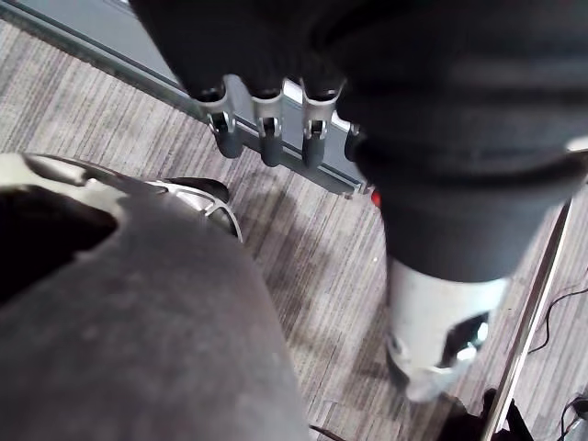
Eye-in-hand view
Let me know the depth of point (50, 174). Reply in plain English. Point (50, 174) sits about 12.5 centimetres away.
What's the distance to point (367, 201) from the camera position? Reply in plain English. 63.1 centimetres from the camera.
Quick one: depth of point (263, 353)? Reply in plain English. Depth: 8.8 centimetres.
